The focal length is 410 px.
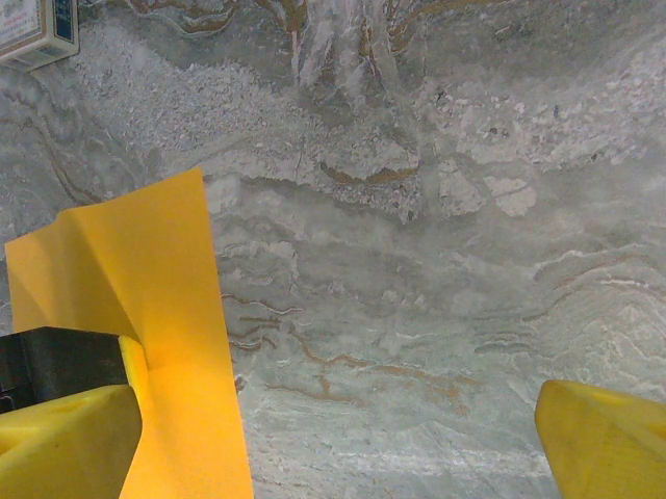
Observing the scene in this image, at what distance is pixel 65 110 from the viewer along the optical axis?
245 mm

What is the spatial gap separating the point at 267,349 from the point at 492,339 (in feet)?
0.311

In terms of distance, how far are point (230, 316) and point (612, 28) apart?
176mm

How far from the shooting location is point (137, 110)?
21.4 centimetres

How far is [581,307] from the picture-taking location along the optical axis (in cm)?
12.3

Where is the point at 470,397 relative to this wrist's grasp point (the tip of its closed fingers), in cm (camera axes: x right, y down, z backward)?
(4.6, 1.6, -4.7)

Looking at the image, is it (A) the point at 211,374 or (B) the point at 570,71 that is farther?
(A) the point at 211,374

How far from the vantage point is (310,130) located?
0.542ft

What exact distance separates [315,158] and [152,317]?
0.410 feet

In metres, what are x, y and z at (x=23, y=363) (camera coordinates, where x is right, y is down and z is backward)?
(-0.119, 0.043, -0.154)

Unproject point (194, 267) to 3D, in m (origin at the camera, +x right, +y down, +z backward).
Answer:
(-0.069, 0.009, -0.199)

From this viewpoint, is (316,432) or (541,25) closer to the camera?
(541,25)

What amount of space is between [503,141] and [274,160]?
0.091 m

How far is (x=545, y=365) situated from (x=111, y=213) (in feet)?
0.736

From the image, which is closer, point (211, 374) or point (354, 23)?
point (354, 23)

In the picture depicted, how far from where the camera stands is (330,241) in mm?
163

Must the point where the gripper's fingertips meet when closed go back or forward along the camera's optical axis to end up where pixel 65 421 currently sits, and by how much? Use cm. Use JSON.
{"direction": "back", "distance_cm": 2.1}

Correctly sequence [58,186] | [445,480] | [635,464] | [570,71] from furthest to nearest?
[58,186] → [445,480] → [570,71] → [635,464]

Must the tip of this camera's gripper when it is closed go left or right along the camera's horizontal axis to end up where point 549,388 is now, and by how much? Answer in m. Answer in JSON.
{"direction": "right", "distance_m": 0.047}

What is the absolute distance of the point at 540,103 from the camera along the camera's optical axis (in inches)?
4.97

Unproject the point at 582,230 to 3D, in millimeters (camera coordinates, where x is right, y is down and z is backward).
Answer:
(75, -6, -122)

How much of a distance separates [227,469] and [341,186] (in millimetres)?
146

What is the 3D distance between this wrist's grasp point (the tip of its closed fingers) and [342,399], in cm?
7.4

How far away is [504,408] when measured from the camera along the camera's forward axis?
135 millimetres

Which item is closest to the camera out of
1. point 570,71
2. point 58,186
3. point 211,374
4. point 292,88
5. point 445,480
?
point 570,71

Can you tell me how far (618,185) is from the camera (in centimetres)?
11.8

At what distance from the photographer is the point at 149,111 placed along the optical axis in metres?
0.210
